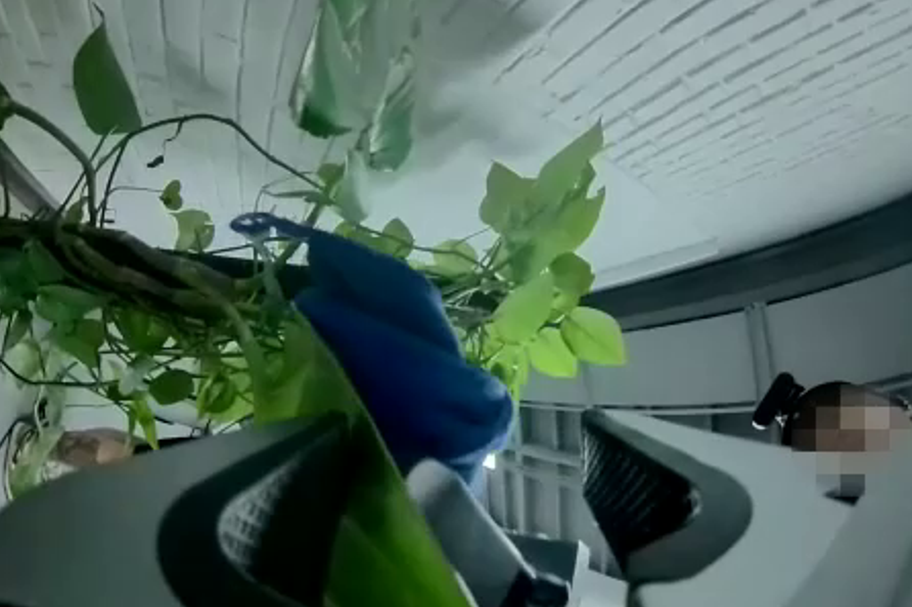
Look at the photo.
1. For a two-finger grasp, how wide is the broad green leaf at pixel (x=594, y=336)?
Options: 20.4 cm | 12.8 cm
12.8 cm
